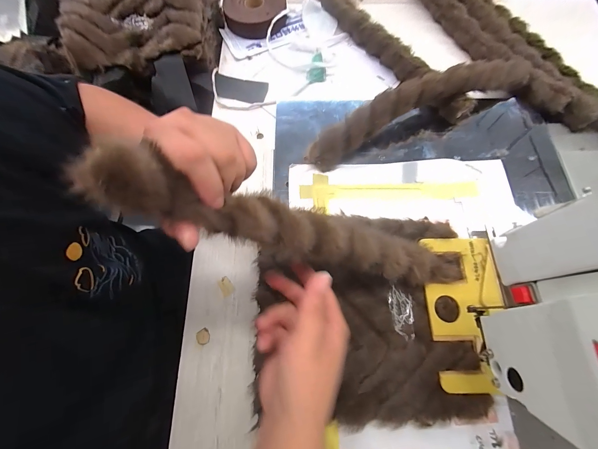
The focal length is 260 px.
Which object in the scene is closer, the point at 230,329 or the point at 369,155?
the point at 230,329

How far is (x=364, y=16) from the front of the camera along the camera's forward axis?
1.648 feet

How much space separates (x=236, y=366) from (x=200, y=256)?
15.8 centimetres

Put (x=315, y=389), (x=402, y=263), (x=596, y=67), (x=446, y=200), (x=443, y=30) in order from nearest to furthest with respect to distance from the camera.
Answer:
(x=315, y=389) < (x=402, y=263) < (x=446, y=200) < (x=443, y=30) < (x=596, y=67)

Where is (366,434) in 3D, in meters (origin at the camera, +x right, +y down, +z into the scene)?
(0.076, 0.236, 0.296)

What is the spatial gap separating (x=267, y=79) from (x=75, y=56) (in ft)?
1.031

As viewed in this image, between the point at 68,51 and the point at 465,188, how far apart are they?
2.182 feet

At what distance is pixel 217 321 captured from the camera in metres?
0.354

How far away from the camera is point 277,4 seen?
0.509 meters

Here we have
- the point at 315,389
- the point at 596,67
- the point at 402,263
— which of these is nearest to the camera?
the point at 315,389

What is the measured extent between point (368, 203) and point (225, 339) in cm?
27.2

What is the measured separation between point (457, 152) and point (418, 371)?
0.328m

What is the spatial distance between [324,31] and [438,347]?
1.916 feet

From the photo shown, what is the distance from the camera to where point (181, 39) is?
453 mm

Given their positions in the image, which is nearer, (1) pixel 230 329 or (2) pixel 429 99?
(1) pixel 230 329

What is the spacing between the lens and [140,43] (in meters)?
0.462

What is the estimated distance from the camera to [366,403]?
29.5 centimetres

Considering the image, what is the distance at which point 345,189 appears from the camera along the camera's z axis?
398 millimetres

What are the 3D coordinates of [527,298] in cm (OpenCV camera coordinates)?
(18.1, 5.9, 20.7)

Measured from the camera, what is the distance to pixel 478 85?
0.410 m

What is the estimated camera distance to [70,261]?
224mm

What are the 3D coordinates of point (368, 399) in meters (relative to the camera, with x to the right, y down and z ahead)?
(0.079, 0.197, 0.296)
